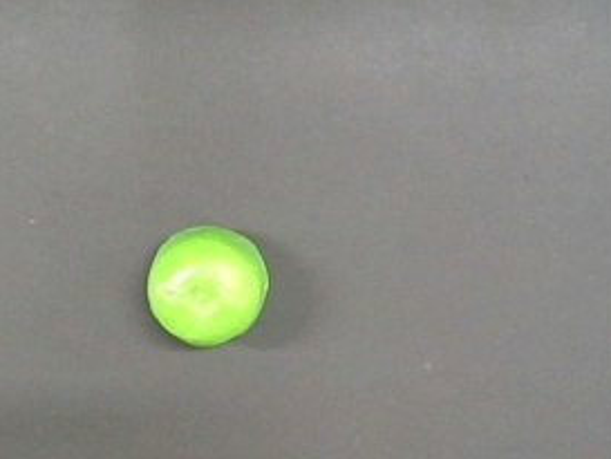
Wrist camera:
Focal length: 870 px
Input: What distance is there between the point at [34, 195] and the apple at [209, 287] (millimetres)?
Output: 152 mm
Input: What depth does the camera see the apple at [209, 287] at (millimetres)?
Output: 538 mm
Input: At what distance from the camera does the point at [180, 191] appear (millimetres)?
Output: 597 mm
